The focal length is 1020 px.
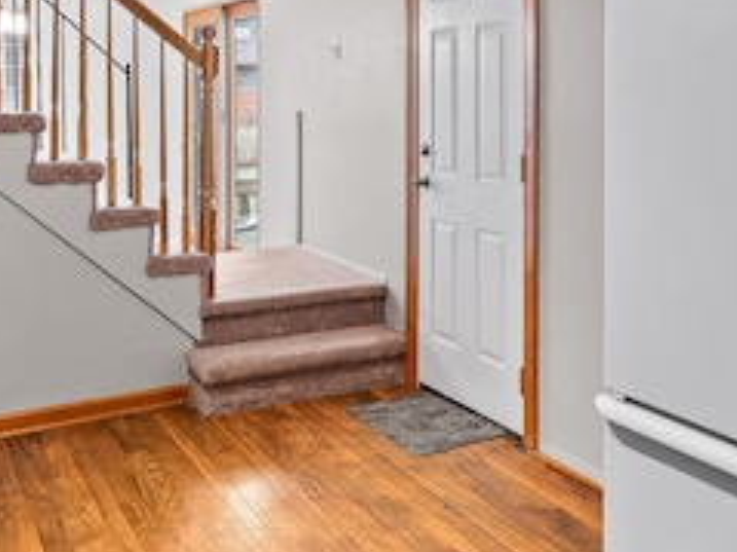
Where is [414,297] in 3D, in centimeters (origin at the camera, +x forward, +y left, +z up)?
(448, -21, -8)

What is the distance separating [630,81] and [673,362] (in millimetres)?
526

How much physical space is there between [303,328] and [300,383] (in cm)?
32

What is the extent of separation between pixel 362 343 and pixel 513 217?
1.04 metres

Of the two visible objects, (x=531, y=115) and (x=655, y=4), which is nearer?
(x=655, y=4)

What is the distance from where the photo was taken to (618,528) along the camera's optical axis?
207cm

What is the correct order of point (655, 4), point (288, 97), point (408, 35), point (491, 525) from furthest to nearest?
point (288, 97), point (408, 35), point (491, 525), point (655, 4)

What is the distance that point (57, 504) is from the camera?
11.2 ft

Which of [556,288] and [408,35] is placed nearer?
[556,288]

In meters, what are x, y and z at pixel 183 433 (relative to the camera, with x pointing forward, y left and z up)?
(4.03, 0.68, -0.57)

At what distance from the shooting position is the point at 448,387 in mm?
4307

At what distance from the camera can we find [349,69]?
16.1 ft

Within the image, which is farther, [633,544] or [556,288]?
[556,288]

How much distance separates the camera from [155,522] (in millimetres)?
3253

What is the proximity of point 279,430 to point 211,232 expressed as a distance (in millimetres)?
906

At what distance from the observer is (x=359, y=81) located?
4.81 metres

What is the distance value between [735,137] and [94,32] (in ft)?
22.7

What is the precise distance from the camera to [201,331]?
4.39 metres

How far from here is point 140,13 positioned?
417 cm

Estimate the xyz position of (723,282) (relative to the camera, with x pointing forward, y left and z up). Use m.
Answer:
(1.70, -0.60, -0.01)

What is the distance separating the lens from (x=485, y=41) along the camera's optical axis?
12.4ft

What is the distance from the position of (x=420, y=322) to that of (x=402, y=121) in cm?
88

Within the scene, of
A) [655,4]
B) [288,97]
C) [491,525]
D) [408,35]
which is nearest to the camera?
[655,4]
